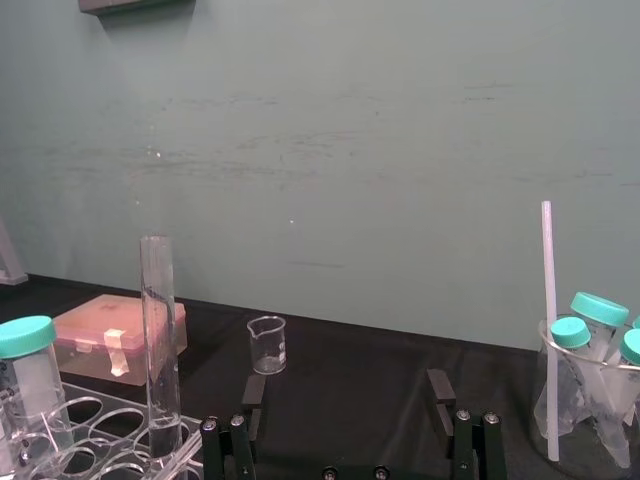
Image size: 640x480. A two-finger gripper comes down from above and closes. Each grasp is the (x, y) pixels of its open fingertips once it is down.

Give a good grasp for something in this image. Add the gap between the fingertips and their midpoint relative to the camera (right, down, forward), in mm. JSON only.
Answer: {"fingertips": [[239, 352], [296, 346]], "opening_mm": 60, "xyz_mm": [-58, 108, 414]}

